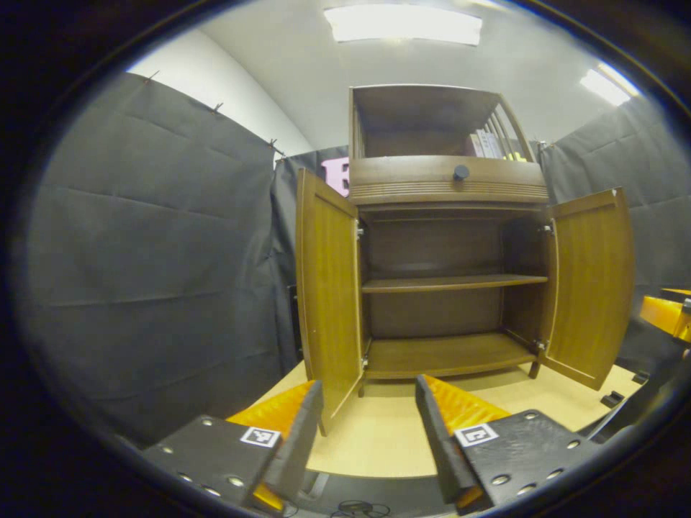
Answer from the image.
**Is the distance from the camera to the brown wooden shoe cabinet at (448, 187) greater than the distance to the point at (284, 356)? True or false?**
false

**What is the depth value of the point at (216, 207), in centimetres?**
106.3 cm, roughly.

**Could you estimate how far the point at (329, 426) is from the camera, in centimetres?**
Approximately 38.9 cm.

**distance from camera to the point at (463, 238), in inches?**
Roughly 33.1 in.

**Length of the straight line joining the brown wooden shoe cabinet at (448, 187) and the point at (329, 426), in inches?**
About 28.9 in, straight-line.

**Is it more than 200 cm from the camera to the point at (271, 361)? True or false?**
false

